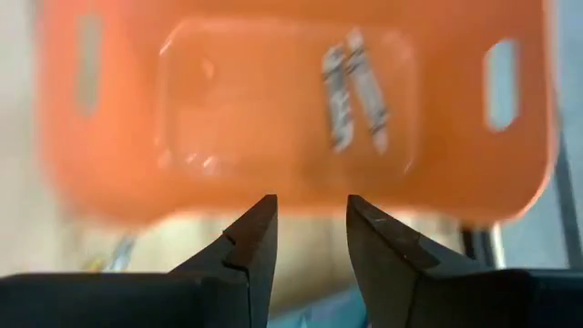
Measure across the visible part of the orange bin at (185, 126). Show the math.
True size ≈ 27.9 cm
Opposite edges: (38, 112), (555, 112)
Size in the image = 555 - 38 = 517 px
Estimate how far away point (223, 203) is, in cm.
21.1
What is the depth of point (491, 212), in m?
0.174
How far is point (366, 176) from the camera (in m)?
0.273
